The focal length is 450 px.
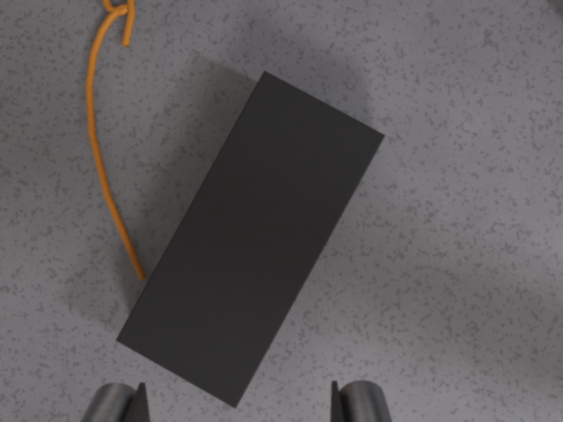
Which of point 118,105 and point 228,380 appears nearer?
point 228,380

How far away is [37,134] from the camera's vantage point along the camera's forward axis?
21.6 centimetres

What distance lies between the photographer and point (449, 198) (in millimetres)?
209

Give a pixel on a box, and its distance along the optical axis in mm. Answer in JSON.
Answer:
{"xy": [250, 238], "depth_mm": 188}

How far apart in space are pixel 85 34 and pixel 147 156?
65 mm

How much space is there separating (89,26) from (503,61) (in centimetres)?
19.5

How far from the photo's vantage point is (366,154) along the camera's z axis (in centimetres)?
18.8

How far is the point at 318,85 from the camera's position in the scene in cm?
21.2

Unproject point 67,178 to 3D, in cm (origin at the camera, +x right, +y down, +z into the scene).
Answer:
(-10.1, -1.6, 21.5)

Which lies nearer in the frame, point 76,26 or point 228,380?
point 228,380

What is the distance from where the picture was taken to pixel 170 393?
0.691 ft

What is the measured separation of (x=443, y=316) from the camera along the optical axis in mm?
208

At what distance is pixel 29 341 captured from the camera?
213mm

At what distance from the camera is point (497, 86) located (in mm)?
210

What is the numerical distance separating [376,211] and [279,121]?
6.2 cm

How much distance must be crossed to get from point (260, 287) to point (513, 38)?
16.3 cm

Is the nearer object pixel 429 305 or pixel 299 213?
pixel 299 213

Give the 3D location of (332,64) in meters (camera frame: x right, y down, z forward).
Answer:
(0.024, -0.068, 0.212)
